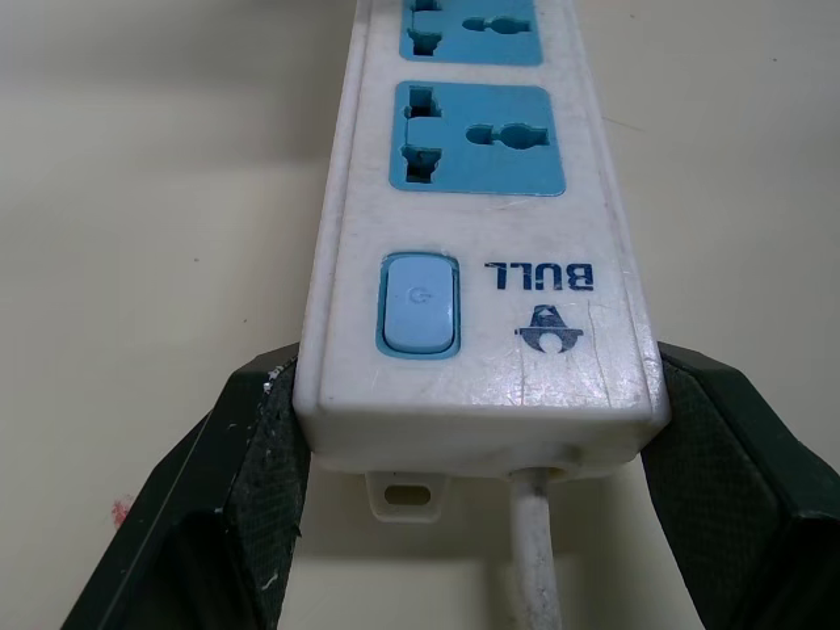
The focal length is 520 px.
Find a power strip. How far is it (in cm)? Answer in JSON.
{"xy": [479, 344], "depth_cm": 7.9}
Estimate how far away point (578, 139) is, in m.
0.10
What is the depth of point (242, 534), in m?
0.06
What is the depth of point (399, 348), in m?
0.08
